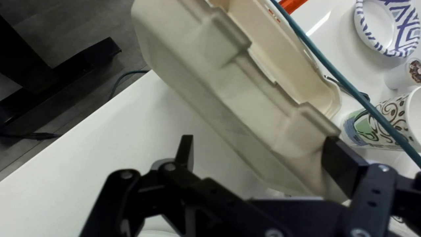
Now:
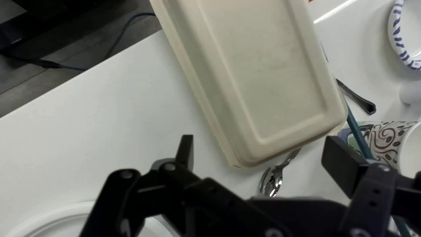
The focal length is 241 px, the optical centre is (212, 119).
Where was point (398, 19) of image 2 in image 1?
[362, 18]
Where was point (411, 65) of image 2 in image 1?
[386, 53]
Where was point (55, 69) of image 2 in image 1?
[49, 140]
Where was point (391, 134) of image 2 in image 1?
[393, 107]
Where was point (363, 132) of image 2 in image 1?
[367, 115]
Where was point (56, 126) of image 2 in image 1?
[81, 162]
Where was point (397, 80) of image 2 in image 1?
[378, 70]
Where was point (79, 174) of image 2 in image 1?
hidden
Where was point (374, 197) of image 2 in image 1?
on the gripper
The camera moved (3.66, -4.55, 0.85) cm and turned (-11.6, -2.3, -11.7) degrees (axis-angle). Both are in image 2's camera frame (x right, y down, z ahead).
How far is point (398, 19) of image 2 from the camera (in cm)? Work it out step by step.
Match in image 1: (362, 18)
Lens distortion: small
Corrected for the turn = (362, 18) rotated by (11.6, 2.3, 11.7) degrees = (418, -9)
Shift in y = -9 - 19 = -28 px
Pixels from centre = -9 - 119 = -128 px
Depth = (focal length * move down - pixels from centre * move ahead) / shift = (241 * (-4.55) - (-128) * 0.85) / (-28) = (-1096.55 - (-108.8)) / (-28) = -987.75 / (-28) = 35.3 cm
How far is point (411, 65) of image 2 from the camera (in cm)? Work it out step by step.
Match in image 1: (386, 53)
Lens distortion: small
Corrected for the turn = (386, 53) rotated by (11.6, 2.3, 11.7) degrees = (429, 37)
Shift in y = 37 - 65 = -28 px
Pixels from centre = 37 - 119 = -82 px
Depth = (focal length * move down - pixels from centre * move ahead) / shift = (241 * (-4.55) - (-82) * 0.85) / (-28) = (-1096.55 - (-69.7)) / (-28) = -1026.85 / (-28) = 36.7 cm
